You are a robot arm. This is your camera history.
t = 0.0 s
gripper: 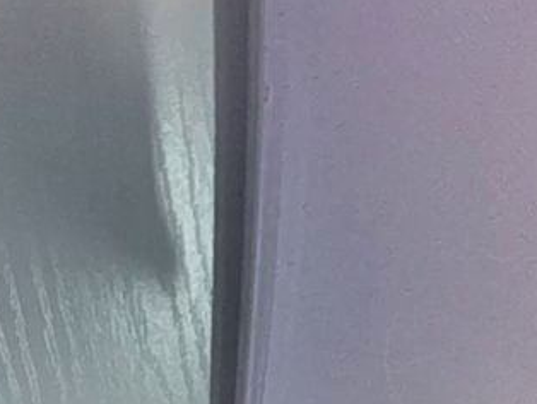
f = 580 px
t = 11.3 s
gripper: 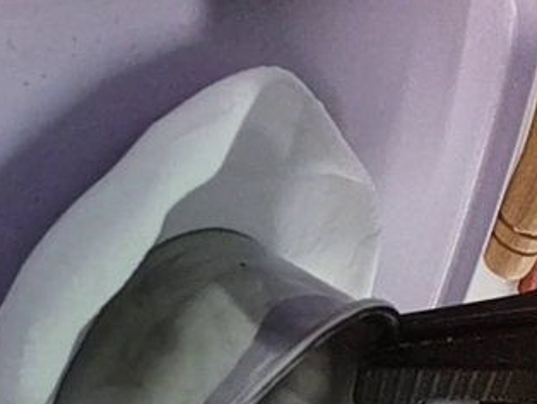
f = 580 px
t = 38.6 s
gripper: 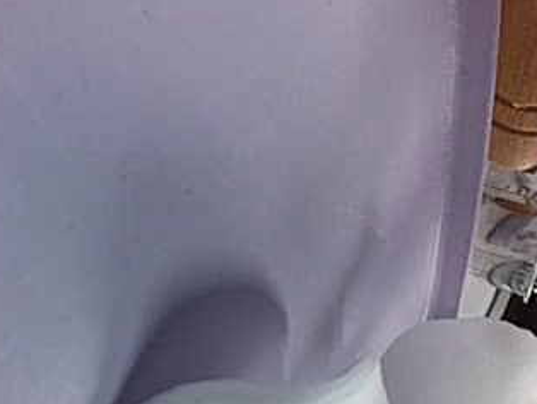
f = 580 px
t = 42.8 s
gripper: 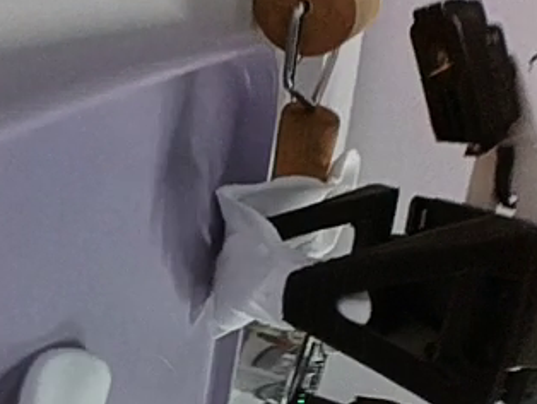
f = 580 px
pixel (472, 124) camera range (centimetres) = 21
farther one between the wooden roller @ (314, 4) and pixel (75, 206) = wooden roller @ (314, 4)
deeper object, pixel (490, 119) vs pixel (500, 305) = pixel (490, 119)
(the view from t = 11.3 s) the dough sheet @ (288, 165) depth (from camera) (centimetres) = 11
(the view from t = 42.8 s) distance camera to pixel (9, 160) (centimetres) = 10
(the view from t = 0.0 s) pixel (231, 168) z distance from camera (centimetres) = 12
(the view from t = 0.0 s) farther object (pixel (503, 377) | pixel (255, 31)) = pixel (503, 377)
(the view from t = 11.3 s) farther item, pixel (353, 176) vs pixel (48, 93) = pixel (353, 176)
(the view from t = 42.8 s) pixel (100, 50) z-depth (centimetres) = 13
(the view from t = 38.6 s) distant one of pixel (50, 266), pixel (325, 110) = pixel (325, 110)
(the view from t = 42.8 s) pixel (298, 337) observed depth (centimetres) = 36
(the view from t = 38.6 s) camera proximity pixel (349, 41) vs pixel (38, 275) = pixel (38, 275)
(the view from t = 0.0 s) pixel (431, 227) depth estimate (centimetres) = 14
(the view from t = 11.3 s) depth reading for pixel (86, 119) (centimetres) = 8
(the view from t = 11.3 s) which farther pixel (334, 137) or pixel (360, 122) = pixel (360, 122)
